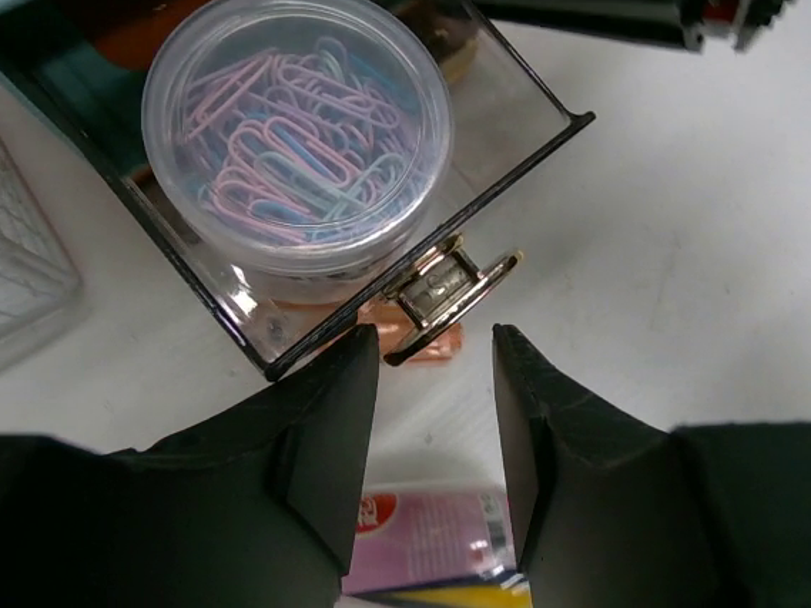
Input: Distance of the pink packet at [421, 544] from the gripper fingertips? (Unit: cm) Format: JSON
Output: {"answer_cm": 8.0}
